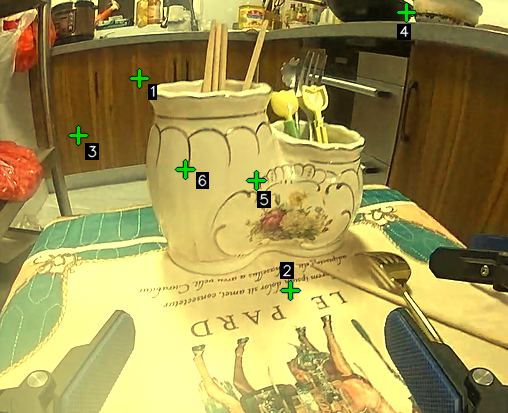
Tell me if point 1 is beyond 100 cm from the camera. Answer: yes
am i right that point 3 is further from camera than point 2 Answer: yes
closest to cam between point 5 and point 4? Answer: point 5
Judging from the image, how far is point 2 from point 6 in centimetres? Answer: 11.3 cm
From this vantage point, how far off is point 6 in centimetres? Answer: 18.3 cm
